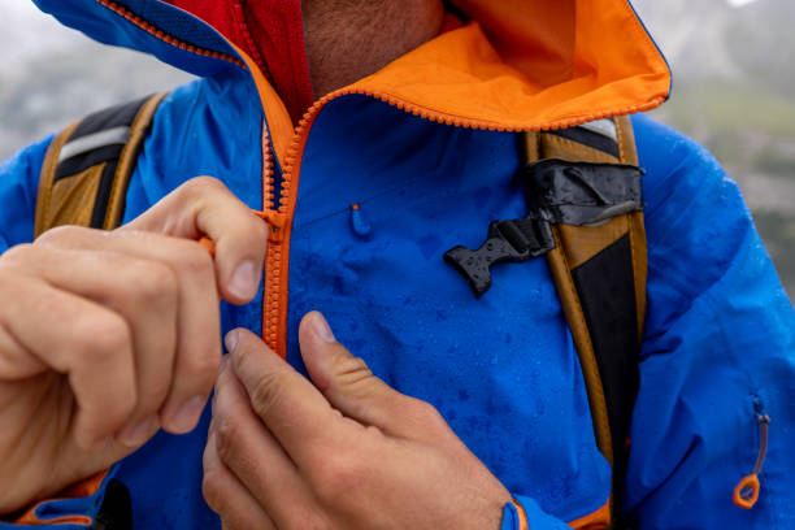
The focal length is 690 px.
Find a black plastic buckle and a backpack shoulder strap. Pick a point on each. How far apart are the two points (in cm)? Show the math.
Black plastic buckle: at (502, 250), depth ~ 34.9 cm
Backpack shoulder strap: at (603, 283), depth ~ 36.3 cm
Difference across the image ~ 5.8 cm
Depth difference = 36.3 - 34.9 = 1.4 cm
Distance = sqrt(difference across the image**2 + depth difference**2) = sqrt(5.8**2 + 1.4**2) = 6.0 cm
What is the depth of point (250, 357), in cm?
30.5
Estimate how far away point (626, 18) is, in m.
0.35
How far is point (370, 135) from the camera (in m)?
0.35
